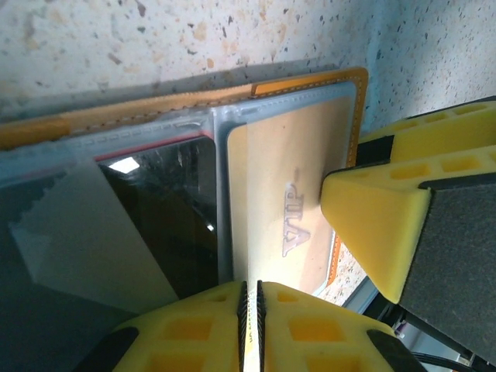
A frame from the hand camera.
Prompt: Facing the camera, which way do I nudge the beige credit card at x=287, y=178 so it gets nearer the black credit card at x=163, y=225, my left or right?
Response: Right.

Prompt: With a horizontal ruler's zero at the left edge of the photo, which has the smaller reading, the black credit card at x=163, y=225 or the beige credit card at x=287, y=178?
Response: The black credit card.

